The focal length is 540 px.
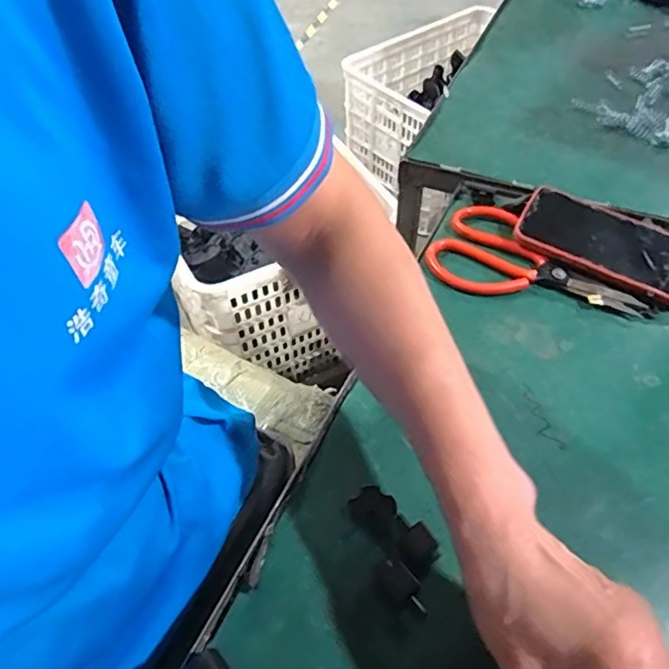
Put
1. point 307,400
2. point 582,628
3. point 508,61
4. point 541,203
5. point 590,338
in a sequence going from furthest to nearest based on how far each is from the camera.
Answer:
point 508,61 > point 307,400 > point 541,203 > point 590,338 > point 582,628

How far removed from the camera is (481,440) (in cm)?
28.2

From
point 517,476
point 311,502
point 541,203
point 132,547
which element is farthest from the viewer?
point 541,203

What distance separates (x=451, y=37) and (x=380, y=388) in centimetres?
170.9

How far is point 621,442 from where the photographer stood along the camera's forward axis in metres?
0.395

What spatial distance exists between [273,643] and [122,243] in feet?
0.793

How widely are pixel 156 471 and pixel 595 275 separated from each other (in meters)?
0.400

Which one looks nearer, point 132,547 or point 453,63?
point 132,547

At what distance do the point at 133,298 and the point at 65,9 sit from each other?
4.86 inches

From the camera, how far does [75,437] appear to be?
243 millimetres

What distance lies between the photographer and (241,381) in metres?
0.619

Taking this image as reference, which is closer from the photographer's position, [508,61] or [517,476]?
[517,476]

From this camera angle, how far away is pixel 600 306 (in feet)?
1.564

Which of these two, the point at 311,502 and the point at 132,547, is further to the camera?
the point at 311,502

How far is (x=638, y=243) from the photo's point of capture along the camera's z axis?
49.6cm

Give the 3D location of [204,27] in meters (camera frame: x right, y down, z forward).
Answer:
(-0.051, -0.119, 0.219)

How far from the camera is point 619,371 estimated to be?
1.428 ft

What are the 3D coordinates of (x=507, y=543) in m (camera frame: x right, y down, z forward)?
(0.082, 0.100, 0.251)

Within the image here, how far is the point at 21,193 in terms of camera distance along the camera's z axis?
0.185 metres

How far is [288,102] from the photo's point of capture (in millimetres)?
261

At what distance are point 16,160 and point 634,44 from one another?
903 mm

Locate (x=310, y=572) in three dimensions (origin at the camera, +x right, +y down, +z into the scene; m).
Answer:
(-0.016, 0.155, 0.340)

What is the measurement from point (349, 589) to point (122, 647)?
143 millimetres
